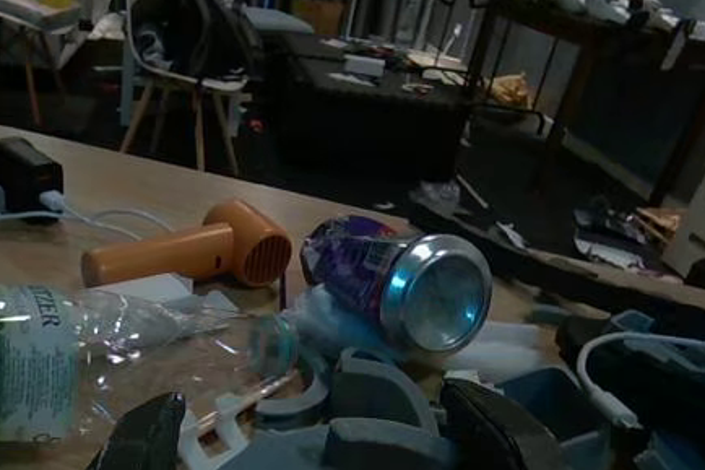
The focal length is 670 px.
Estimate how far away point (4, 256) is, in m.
0.406
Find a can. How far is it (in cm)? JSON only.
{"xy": [419, 287], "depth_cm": 30.7}
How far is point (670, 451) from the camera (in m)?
0.298
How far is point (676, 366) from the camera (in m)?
0.309
